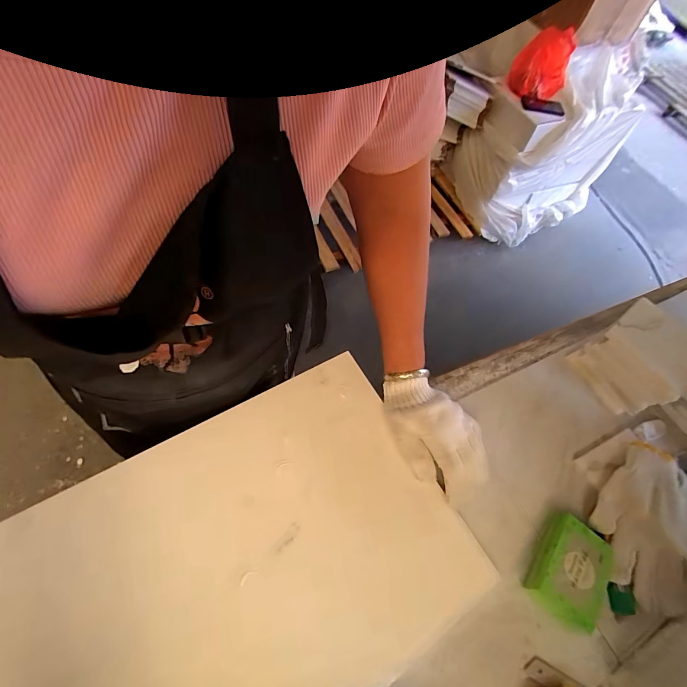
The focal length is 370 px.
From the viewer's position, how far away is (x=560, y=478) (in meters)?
0.465

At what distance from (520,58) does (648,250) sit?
116.3cm

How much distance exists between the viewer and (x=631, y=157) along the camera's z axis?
85.53 inches

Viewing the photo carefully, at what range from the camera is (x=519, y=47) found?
1.472 m

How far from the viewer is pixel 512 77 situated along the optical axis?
1.471 m

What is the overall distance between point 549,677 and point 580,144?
1.851 metres

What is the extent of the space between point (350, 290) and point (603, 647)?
1.917 ft

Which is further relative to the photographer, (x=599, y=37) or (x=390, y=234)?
(x=599, y=37)

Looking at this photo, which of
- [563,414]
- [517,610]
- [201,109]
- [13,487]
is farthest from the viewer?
[13,487]

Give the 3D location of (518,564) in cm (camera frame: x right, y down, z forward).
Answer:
(19.2, 24.1, 40.6)

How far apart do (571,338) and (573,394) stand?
0.113 m

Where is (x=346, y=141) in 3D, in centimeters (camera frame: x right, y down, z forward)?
(0.2, -12.8, 23.5)

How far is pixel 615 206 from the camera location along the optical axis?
216.0 centimetres

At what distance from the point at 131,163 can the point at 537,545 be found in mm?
508

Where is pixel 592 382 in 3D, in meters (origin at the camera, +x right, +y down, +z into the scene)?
(0.357, 0.056, 0.532)

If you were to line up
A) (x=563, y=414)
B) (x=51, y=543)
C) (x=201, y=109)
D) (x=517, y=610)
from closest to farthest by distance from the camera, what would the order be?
(x=201, y=109) → (x=51, y=543) → (x=517, y=610) → (x=563, y=414)

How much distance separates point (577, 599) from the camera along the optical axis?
382 mm

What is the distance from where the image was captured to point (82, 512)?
1.181 feet

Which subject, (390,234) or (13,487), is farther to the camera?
(13,487)

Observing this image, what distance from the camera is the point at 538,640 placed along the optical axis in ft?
1.220

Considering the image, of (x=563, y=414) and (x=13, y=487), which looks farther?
(x=13, y=487)

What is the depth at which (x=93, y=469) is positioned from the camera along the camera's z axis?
113.5 cm

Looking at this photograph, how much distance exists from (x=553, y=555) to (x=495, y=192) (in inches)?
64.24
